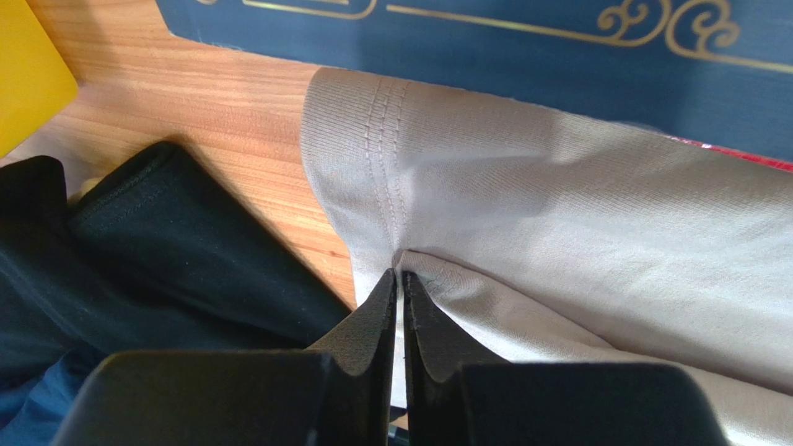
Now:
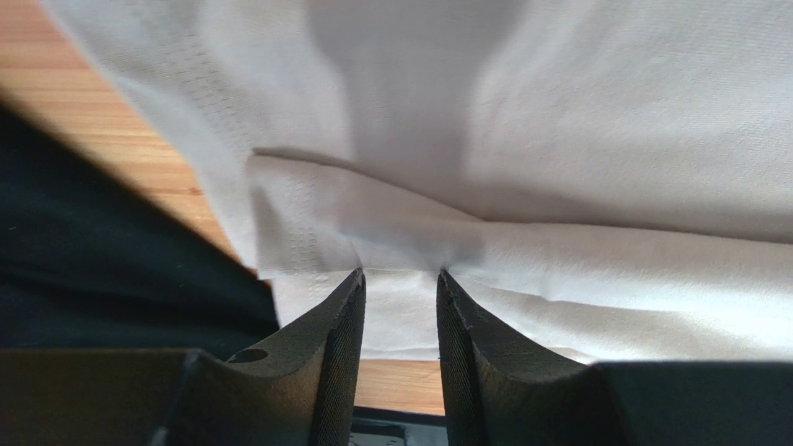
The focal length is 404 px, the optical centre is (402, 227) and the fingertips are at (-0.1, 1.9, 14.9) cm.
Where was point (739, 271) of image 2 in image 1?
out of view
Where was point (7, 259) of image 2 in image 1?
[177, 285]
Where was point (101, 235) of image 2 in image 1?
[250, 277]
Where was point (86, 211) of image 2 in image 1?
[245, 259]
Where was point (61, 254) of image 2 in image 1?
[216, 287]
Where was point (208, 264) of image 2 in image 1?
[326, 309]
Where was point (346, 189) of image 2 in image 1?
[479, 290]
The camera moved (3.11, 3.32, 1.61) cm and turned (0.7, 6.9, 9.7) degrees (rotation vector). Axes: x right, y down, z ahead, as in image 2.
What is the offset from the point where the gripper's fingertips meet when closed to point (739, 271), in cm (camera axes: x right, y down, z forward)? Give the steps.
Match in image 1: out of view, so can't triangulate
Estimated depth: about 13.1 cm
Right of the camera: about 11.1 cm
Down from the camera: about 1.4 cm
Offset = (right, down, depth) - fingertips = (11.1, 1.4, 13.1) - (-0.1, 1.9, 14.9) = (11.2, -0.5, -1.8) cm
If I closed now, would that point be between the fingertips? no
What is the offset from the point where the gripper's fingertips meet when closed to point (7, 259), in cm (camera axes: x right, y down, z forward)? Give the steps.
Match in image 1: (177, 285)
Lens distortion: small
With the camera's turn undone = (177, 285) rotated by (-0.7, -6.9, -9.7) degrees = (123, 339)
Parallax in x = 123 - 7 = 116 px
Pixels from centre = 123 - 402 = -279 px
Depth = (focal length * move right - pixels from centre * move ahead) / parallax = (404 * 3.11 - (-279) * 1.61) / 116 = (1256.44 - (-449.19)) / 116 = 1705.63 / 116 = 14.7 cm
Right of the camera: about -14.6 cm
Down from the camera: about 1.2 cm
Offset = (right, down, depth) - fingertips = (-14.6, 1.2, 14.7) - (-0.1, 1.9, 14.9) = (-14.5, -0.7, -0.2) cm
If I closed now, would that point be between the fingertips? no
